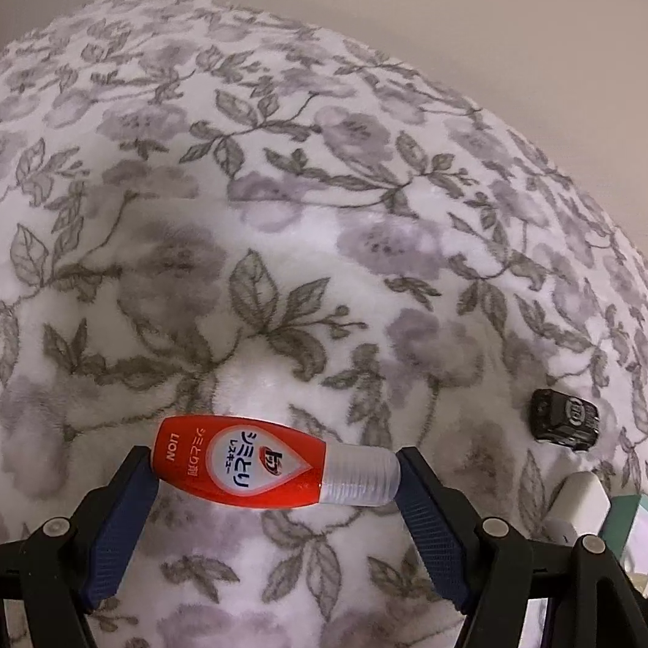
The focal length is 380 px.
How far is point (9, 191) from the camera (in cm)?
20.7
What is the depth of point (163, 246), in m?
0.203
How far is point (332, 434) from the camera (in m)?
0.182
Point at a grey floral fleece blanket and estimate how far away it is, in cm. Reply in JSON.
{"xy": [169, 205], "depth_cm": 21.1}
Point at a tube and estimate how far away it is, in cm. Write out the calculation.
Position in the image: (241, 462)
Edge pixels: (270, 508), (281, 425)
Apparent span = √((281 - 270)² + (508 - 425)²) = 84 px
Actual span ≈ 2.4 cm
Depth = focal length × actual span / apparent span = 380 × 2.4 / 84 = 10.9 cm
